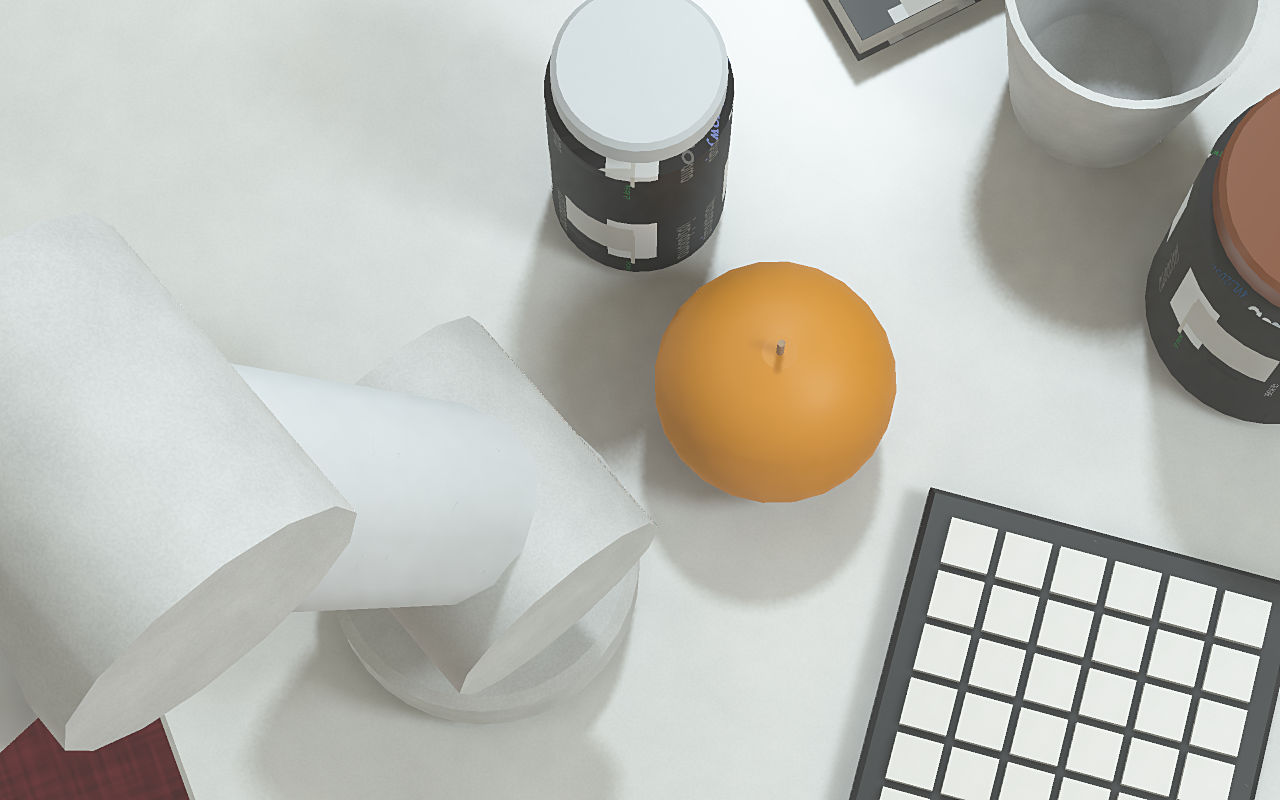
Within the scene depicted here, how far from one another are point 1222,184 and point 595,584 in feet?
0.759

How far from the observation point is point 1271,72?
1.089m

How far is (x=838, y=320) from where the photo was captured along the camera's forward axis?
992mm

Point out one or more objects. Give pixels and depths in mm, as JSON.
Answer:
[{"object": "jar", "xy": [639, 130], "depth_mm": 949}]

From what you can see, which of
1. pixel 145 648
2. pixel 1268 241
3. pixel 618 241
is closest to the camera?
pixel 145 648

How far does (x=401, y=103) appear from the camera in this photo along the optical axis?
1.086 metres

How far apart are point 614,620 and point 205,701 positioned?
0.475 ft

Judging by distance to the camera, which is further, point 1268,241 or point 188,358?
point 1268,241

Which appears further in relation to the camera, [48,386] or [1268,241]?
[1268,241]

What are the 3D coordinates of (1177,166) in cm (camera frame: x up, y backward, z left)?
(8.3, -108.0, -19.2)

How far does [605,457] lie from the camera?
1.052 meters

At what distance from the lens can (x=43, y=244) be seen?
642mm

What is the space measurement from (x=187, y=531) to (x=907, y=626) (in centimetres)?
44.6

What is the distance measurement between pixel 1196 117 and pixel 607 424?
239 millimetres

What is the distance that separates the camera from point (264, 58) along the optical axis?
1090 millimetres

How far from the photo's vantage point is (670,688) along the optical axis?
1031 mm

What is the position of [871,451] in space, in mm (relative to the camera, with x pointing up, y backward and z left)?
(-17, -1009, -77)

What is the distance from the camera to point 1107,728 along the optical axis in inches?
39.90
